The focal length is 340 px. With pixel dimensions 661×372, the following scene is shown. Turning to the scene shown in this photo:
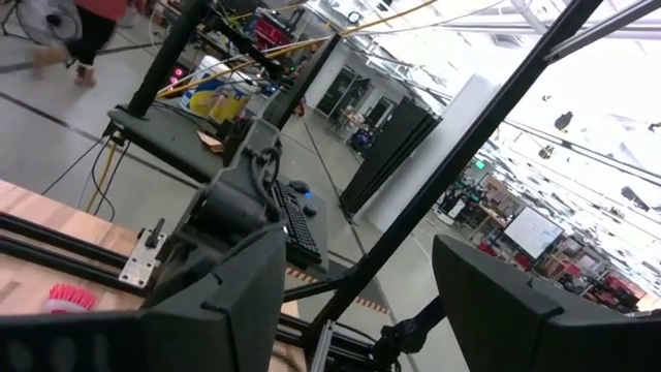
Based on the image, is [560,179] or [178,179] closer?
[178,179]

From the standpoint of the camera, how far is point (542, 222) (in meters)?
4.355

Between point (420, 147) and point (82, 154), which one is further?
point (420, 147)

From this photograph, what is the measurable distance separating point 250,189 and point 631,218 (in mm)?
5136

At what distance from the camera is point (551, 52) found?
59.6cm

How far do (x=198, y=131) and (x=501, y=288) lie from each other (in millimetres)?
1167

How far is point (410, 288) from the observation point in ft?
11.729

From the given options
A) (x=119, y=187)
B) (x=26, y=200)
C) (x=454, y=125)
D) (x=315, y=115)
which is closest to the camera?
(x=26, y=200)

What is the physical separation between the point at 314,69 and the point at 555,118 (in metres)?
4.567

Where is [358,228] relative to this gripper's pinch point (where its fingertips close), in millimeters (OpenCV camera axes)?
(299, 466, 3975)

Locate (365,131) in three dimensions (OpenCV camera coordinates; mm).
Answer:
(499, -903, 5287)

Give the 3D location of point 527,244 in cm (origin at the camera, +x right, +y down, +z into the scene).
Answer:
(257.0, 73.4, 440.6)

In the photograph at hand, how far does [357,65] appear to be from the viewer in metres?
5.166

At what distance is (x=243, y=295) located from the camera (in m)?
0.067

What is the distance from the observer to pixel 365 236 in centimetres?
401.1

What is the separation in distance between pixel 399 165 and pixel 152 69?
3.269 metres

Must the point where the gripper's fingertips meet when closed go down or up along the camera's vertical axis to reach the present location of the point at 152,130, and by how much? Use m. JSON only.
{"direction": "up", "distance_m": 0.183}

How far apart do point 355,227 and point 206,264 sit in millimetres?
3805

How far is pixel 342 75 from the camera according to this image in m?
5.201

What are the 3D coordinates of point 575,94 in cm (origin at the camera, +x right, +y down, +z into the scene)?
(296.1, -115.4, 404.4)

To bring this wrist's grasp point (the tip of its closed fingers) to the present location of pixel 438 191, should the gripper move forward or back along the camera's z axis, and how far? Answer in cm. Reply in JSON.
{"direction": "forward", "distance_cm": 57.2}

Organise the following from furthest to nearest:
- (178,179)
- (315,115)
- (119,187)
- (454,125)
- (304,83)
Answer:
(315,115) > (454,125) > (178,179) > (119,187) > (304,83)

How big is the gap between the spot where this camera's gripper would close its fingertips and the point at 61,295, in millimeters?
647

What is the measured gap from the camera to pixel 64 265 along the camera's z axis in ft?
1.974

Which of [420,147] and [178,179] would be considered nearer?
[178,179]

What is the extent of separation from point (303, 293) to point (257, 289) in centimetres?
69.8

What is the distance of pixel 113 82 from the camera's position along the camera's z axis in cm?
347.5
